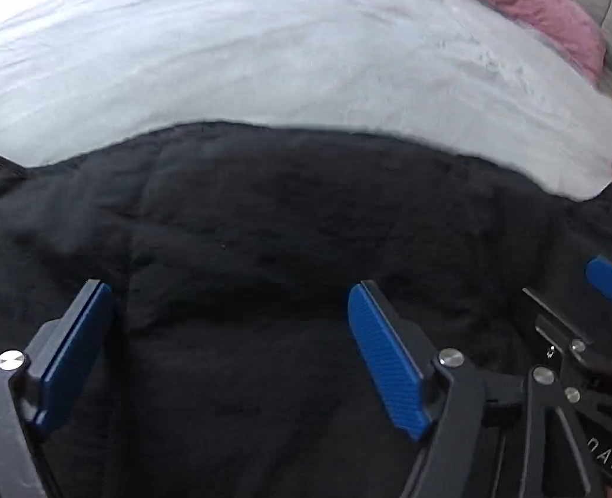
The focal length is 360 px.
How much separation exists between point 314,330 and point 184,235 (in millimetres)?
72

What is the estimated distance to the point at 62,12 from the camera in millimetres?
321

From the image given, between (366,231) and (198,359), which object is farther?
(366,231)

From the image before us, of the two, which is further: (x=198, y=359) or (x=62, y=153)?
(x=62, y=153)

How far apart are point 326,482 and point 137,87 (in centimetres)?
31.7

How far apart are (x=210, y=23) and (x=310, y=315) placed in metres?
0.366

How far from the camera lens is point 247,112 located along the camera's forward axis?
0.280m

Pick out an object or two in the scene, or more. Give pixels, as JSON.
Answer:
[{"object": "large black garment", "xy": [274, 223]}]

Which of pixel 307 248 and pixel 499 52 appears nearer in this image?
pixel 307 248

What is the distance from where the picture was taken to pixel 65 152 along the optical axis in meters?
0.216

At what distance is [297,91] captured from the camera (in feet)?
1.021

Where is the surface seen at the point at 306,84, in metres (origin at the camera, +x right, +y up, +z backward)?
(0.005, 0.154, -0.320)

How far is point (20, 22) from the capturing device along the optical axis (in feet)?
0.974

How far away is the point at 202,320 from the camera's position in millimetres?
147

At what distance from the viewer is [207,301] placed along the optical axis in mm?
149

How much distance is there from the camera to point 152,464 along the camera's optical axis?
111mm

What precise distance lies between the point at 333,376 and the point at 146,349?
7.8 cm

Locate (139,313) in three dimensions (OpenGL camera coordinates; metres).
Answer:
(-0.068, -0.029, -0.140)
